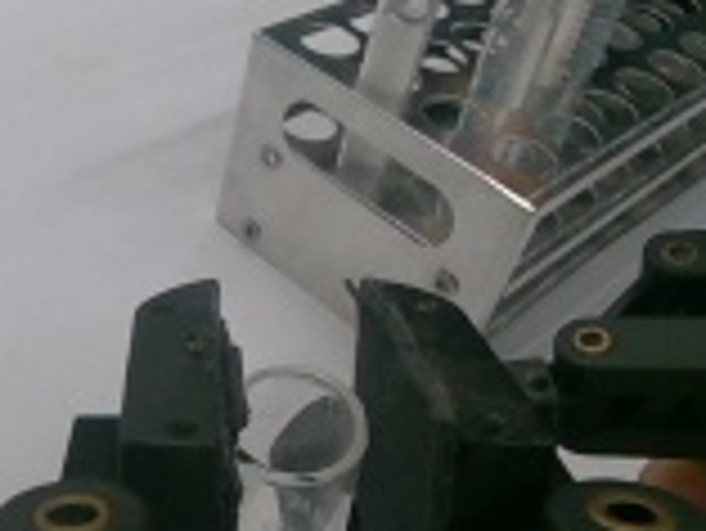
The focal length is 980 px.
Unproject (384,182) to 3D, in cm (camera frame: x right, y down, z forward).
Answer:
(0.8, -2.4, 29.7)

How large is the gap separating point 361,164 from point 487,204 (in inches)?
1.82

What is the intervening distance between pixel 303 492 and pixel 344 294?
0.22 meters

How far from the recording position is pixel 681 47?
1.166 feet

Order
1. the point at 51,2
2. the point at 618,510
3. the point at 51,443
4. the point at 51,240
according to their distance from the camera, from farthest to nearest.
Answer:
1. the point at 51,2
2. the point at 51,240
3. the point at 51,443
4. the point at 618,510

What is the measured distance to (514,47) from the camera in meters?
0.29

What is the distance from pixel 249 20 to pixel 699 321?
35.1cm

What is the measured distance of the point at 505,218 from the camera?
0.27 meters

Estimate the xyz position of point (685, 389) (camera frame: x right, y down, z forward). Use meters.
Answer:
(0.043, 0.017, 0.138)

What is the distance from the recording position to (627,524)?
7.7 cm

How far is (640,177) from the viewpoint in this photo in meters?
0.33

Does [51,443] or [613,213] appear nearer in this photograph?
[51,443]

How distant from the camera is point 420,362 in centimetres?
9.1

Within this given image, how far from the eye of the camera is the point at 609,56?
339 millimetres

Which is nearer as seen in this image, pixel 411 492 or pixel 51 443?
pixel 411 492

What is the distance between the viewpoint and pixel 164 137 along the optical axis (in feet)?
1.23

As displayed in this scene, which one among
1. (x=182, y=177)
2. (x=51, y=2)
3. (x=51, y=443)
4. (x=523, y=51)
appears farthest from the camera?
(x=51, y=2)

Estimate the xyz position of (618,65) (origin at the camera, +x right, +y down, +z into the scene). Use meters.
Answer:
(0.082, -0.063, 0.336)

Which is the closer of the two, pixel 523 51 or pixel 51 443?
pixel 51 443

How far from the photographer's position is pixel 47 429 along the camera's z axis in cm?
25.7

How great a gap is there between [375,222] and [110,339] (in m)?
0.09

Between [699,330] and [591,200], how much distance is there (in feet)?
0.53

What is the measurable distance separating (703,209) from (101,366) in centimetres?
25.7
